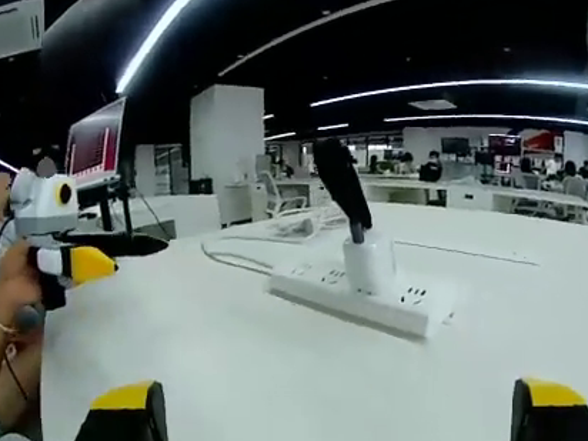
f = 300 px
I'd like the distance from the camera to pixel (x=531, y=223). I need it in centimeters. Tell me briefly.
The depth at pixel (x=531, y=223) is 69.2 cm.
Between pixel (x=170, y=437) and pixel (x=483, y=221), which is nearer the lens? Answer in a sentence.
Between pixel (x=483, y=221) and pixel (x=170, y=437), the one closer to the camera is pixel (x=170, y=437).
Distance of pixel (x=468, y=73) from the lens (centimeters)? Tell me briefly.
In camera coordinates, pixel (x=468, y=73) has a depth of 365.6 cm.
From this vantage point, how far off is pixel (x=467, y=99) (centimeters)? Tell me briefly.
From the lens, pixel (x=467, y=99) is about 445.6 cm away.
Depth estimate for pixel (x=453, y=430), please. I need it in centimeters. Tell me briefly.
Pixel (x=453, y=430) lies at roughly 12.6 cm from the camera.
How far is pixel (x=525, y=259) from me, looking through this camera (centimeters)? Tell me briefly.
The range from the camera to pixel (x=525, y=259) is 39.0 cm.
